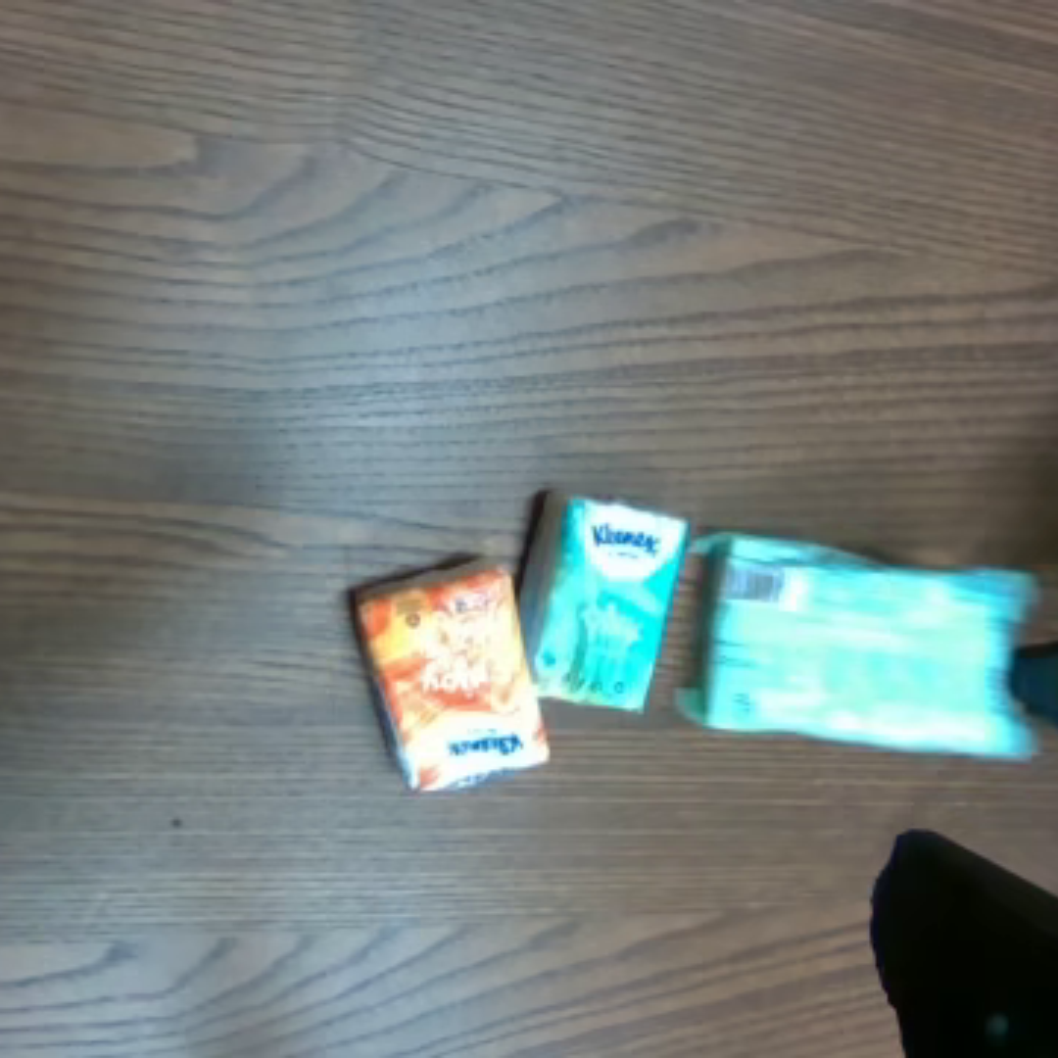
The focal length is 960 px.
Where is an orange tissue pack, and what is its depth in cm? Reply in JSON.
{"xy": [442, 645], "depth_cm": 32.7}
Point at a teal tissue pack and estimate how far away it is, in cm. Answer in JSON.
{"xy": [606, 559], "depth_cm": 33.8}
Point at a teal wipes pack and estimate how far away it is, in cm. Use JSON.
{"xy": [853, 648], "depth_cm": 37.0}
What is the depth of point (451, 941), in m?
0.379
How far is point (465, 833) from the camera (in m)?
0.373
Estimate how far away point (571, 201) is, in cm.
34.6
